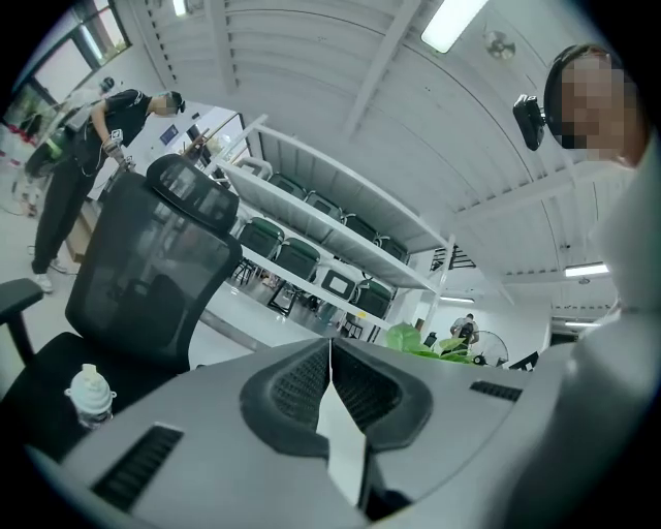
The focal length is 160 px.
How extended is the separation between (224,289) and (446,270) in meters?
1.917

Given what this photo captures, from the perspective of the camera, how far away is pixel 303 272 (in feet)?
3.460

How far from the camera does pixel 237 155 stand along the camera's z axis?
14.790 ft

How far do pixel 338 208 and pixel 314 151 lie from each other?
46.7cm

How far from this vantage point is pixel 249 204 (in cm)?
143.6

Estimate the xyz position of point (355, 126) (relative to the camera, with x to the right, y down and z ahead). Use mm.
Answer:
(295, -1502, 1422)

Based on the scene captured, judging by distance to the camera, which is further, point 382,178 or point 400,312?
point 382,178

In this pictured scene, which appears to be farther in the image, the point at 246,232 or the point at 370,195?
the point at 370,195

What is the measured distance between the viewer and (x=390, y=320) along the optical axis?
1556mm

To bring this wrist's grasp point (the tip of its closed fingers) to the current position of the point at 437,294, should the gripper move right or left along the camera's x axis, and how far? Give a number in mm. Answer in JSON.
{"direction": "right", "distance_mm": 880}

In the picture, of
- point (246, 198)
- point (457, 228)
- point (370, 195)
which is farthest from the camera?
point (457, 228)

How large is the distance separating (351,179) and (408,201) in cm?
155.2

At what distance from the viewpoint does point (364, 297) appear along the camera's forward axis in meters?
1.115

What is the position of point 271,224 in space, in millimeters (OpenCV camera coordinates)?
(-421, -259, 1075)

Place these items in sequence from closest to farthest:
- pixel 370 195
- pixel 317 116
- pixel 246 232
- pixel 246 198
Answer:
pixel 246 232 < pixel 370 195 < pixel 246 198 < pixel 317 116

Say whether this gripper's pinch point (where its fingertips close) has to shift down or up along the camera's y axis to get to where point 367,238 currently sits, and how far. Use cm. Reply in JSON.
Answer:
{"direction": "up", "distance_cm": 22.9}

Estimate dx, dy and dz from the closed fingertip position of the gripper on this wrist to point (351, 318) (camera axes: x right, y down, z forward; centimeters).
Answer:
(53.7, 137.6, 356.3)

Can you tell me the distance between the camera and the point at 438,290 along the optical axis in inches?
44.47

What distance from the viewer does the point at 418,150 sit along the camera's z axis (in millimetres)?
1499

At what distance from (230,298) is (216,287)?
0.749 meters

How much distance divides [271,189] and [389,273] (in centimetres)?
117.0

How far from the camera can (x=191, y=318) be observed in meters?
0.403

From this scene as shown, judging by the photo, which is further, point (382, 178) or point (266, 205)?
point (382, 178)

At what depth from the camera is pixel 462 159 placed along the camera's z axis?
4.192ft

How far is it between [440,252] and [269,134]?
5.793 m

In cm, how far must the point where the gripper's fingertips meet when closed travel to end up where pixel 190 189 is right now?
64.2

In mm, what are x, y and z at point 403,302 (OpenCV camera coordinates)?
(782, 442, 1535)
